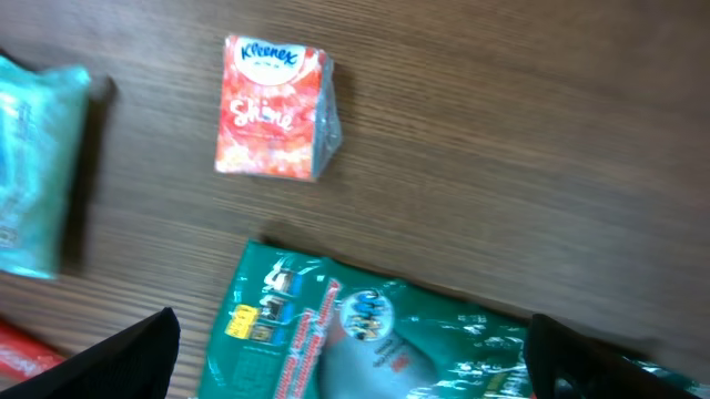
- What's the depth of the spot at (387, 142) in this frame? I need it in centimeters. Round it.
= 22
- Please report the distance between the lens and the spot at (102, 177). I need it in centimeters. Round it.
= 22
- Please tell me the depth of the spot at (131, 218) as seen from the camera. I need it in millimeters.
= 223
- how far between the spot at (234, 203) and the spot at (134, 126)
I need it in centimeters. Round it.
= 8
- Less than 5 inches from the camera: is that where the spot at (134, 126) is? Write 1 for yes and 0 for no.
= 0
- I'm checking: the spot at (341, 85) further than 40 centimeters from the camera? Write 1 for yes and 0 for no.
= 0
